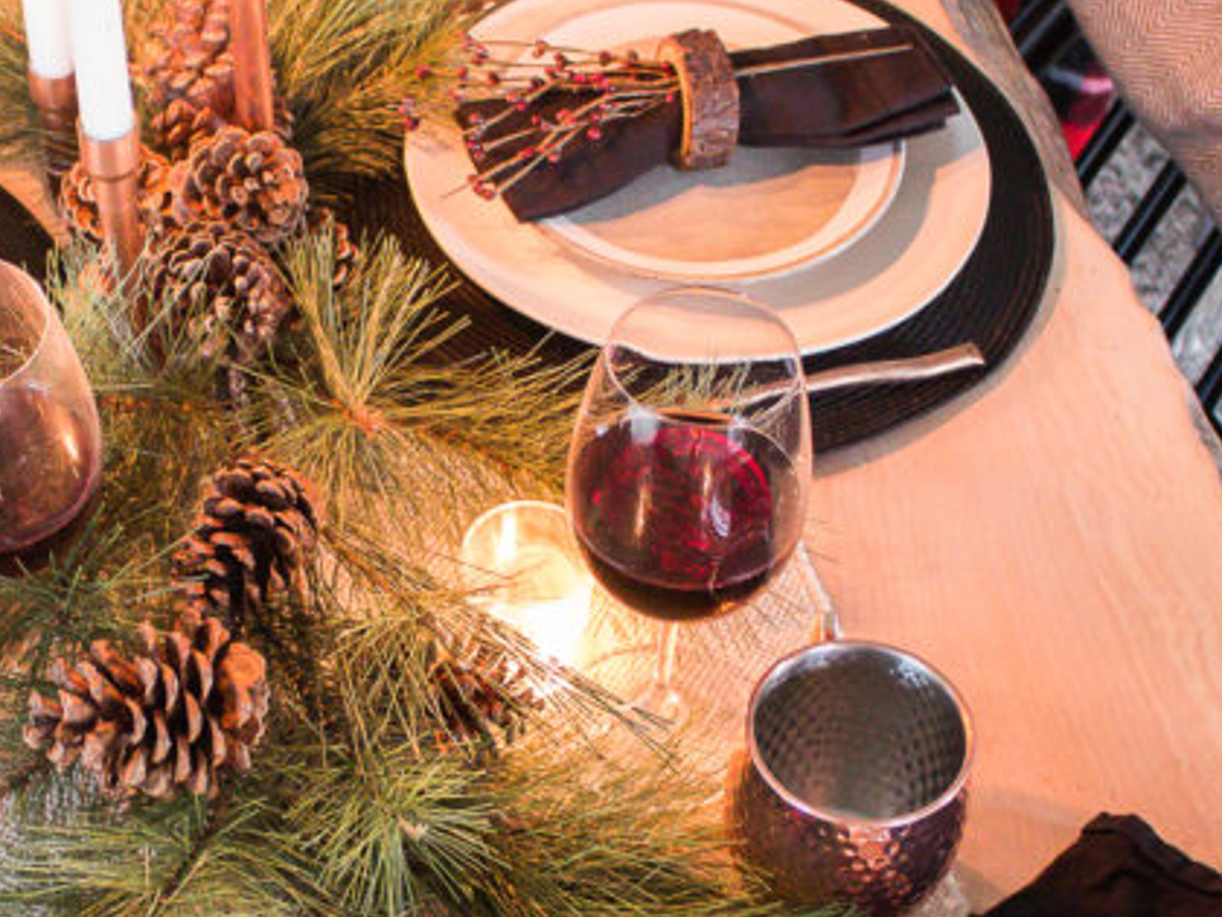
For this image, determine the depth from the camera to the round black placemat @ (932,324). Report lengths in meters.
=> 1.55
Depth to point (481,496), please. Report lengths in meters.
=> 1.42
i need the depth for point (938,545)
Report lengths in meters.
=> 1.49
